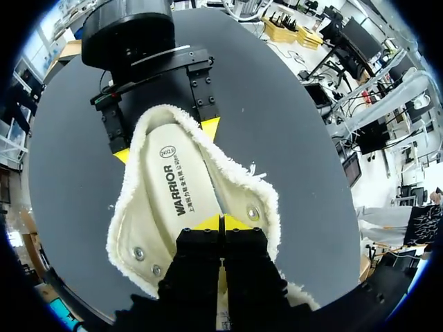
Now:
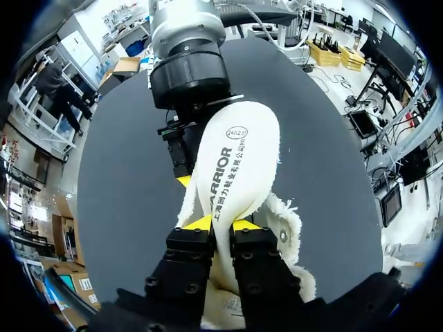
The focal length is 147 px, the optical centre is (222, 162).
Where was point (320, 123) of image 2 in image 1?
[274, 83]
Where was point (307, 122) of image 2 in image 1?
[260, 81]
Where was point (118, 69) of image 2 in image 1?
[64, 54]
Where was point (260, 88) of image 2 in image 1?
[207, 49]
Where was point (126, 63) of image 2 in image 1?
[72, 47]
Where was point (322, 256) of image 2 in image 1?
[295, 225]
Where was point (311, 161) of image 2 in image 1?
[267, 121]
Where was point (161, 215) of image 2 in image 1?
[105, 203]
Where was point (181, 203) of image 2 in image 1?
[120, 185]
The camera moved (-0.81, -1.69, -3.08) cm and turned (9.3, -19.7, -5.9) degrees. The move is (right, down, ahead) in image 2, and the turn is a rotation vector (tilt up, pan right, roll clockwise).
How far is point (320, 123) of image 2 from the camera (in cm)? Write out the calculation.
In image 1: (274, 83)
Lens distortion: too large to triangulate
Depth by eye ~ 21.4 cm
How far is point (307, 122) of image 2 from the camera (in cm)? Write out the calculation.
In image 1: (260, 81)
Lens distortion: too large to triangulate
Depth by eye ~ 21.8 cm
